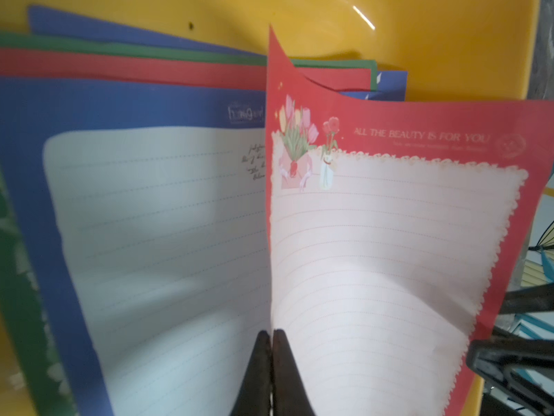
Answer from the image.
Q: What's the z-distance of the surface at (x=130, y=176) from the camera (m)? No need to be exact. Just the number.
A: 0.08
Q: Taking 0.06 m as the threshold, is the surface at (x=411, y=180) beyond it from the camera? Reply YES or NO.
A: YES
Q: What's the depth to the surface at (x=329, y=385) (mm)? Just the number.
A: 140
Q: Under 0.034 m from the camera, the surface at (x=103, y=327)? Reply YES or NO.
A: NO
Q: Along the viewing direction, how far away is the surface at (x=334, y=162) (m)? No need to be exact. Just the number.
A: 0.12
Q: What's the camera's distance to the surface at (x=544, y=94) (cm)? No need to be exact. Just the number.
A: 41
